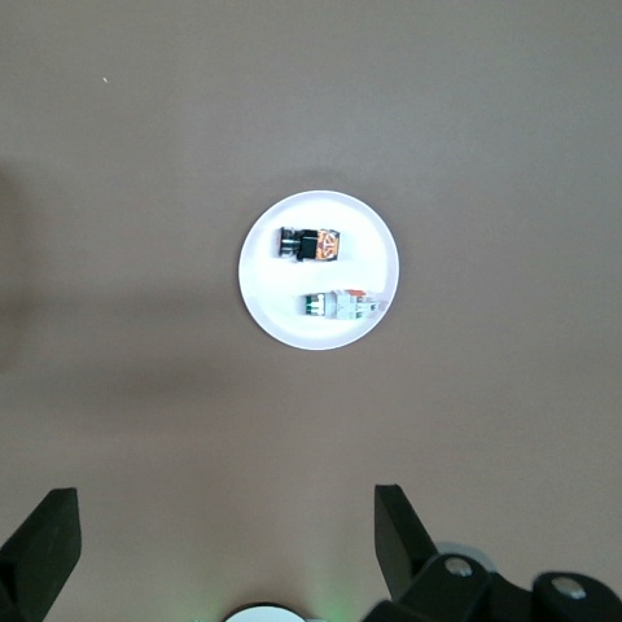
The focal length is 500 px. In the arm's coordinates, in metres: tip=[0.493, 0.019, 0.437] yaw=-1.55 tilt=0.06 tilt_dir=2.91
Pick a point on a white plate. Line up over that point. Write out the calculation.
White plate: at (275, 281)
Where the gripper would land: (252, 298)
Offset right in the image ≈ 0.027 m
Offset up in the image ≈ 0.018 m
Image right, in the arm's axes = (cos(yaw), sin(yaw)) = (cos(-1.55), sin(-1.55)) = (0.021, -1.000)
Image up, in the arm's axes = (-sin(yaw), cos(yaw)) = (1.000, 0.021)
Move = offset right × image right + offset up × image up = 0.027 × (0.021, -1.000) + 0.018 × (1.000, 0.021) = (0.019, -0.027) m
Target = tip + move = (0.493, 0.019) + (0.019, -0.027) = (0.512, -0.008) m
Length of the move = √(0.019² + (-0.027)²) = 0.033 m
Already lined up (within 0.02 m)? 0.033 ≥ 0.02, so no
